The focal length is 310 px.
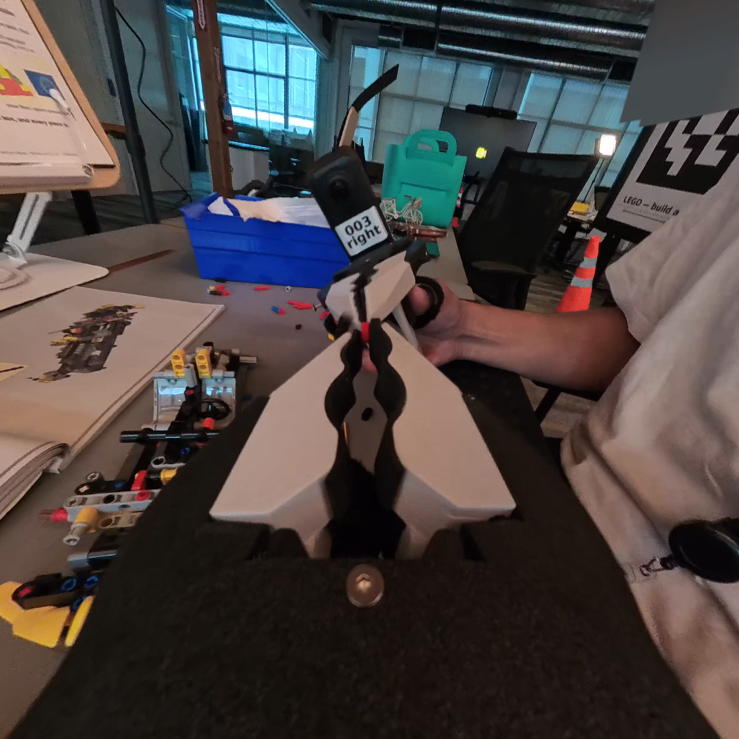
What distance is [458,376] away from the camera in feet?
1.070

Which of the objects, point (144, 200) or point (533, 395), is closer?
point (144, 200)

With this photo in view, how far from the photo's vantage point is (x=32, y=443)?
19.5 centimetres

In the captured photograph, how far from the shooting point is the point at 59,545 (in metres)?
0.169

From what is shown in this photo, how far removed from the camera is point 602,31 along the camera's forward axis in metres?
3.918

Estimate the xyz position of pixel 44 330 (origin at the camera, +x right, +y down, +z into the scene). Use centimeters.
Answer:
(-34.0, -4.1, 32.4)

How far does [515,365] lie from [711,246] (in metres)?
0.174

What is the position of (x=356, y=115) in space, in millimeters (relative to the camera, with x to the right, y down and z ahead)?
(-59, -1162, 1418)

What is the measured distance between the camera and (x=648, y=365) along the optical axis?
0.258m

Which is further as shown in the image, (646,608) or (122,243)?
(122,243)

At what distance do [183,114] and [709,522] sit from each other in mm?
6861

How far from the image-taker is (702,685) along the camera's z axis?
0.170 metres

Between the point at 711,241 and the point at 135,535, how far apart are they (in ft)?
1.328

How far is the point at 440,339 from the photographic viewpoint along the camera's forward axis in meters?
0.302

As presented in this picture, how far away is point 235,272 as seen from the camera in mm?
503

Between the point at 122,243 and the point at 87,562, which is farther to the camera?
the point at 122,243

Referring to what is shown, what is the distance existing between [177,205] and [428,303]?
4.975 m
